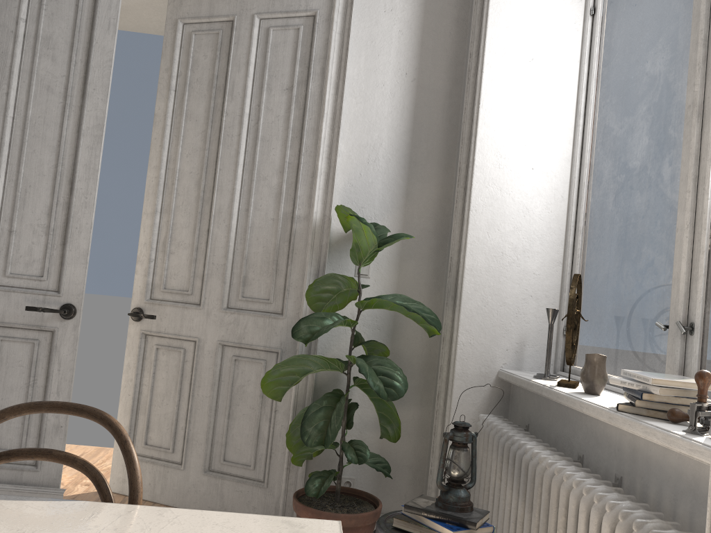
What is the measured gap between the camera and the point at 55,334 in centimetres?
302

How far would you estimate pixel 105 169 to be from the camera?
41.4 m

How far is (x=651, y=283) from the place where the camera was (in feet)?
7.12

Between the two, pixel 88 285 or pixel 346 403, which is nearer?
pixel 346 403

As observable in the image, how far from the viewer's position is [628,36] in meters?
2.54

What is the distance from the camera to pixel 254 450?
10.3ft

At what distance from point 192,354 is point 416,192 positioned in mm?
1474

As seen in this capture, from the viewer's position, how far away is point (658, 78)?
2270 mm

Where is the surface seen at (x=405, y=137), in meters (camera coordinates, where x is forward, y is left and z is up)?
(3.18, -0.26, 0.70)

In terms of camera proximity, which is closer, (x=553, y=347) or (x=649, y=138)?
(x=649, y=138)

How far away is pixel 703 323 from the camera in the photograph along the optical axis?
1.86 m

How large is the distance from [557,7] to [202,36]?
190 cm

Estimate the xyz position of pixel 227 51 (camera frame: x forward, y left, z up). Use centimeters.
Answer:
(340, 71, 122)

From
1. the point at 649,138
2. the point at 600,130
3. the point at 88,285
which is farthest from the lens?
the point at 88,285

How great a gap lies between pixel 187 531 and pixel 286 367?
1846 millimetres

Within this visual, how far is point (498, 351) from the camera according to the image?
2.80m

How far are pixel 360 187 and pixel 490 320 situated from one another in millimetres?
948

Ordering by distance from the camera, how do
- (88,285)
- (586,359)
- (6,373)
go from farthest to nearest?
(88,285)
(6,373)
(586,359)

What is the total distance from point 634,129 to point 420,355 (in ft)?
4.73

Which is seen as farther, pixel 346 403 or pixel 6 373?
pixel 6 373

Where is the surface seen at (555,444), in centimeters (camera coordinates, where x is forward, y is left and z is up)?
(226, -74, -64)

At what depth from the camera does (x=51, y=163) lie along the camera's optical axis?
3083 millimetres

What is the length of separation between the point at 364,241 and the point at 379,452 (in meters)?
1.13
